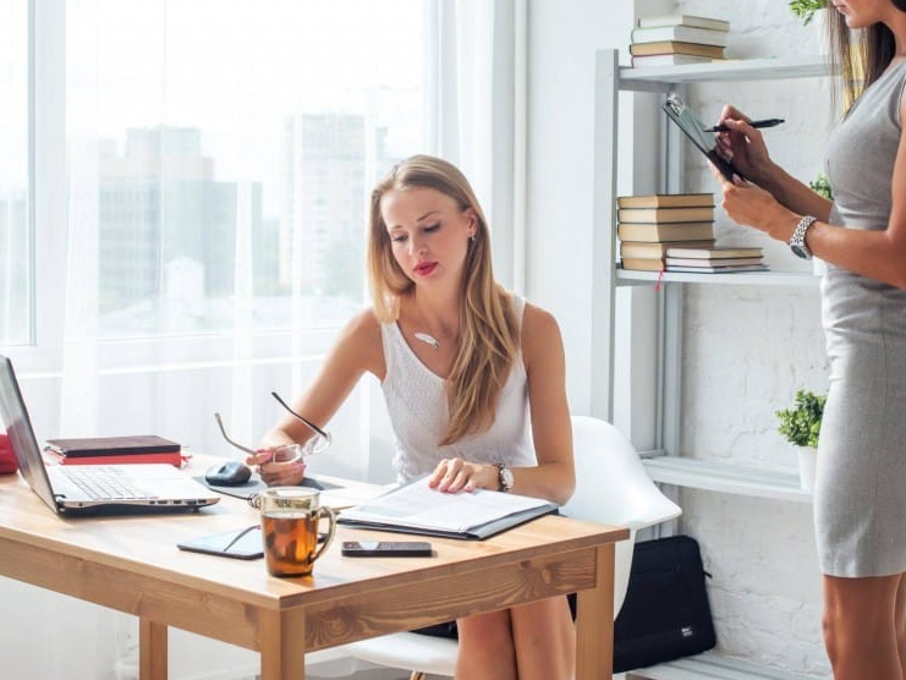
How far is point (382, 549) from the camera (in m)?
1.74
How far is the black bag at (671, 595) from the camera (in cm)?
348.4
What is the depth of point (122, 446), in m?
2.38
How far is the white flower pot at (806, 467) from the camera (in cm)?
314.3
